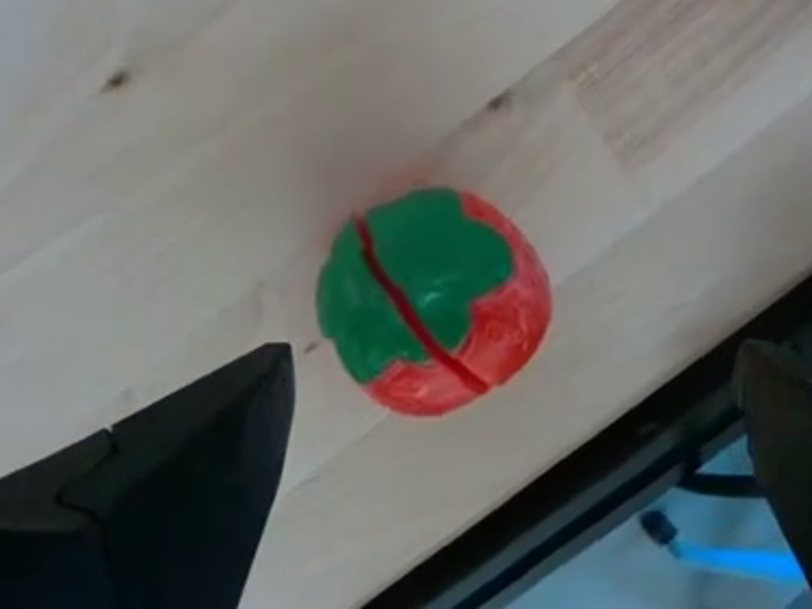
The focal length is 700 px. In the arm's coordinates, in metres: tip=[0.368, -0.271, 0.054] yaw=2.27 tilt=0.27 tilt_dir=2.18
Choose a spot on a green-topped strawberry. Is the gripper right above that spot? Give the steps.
Green-topped strawberry: at (434, 304)
Where the gripper would land: (474, 340)
Gap right in the picture ≈ -0.006 m
Gap up in the picture ≈ 0.007 m
Picture right, in the arm's axes = (cos(yaw), sin(yaw)) = (cos(2.27), sin(2.27)) = (-0.644, 0.765)
Picture up, in the arm's axes = (-sin(yaw), cos(yaw)) = (-0.765, -0.644)
Move = gap right × picture right + gap up × picture up = -0.006 × (-0.644, 0.765) + 0.007 × (-0.765, -0.644) = (-0.001, -0.009) m
Target = tip + move = (0.368, -0.271) + (-0.001, -0.009) = (0.367, -0.280) m
Distance to move = √((-0.001)² + (-0.009)²) = 0.009 m
Lined up (within 0.02 m)? 0.009 < 0.02, so yes
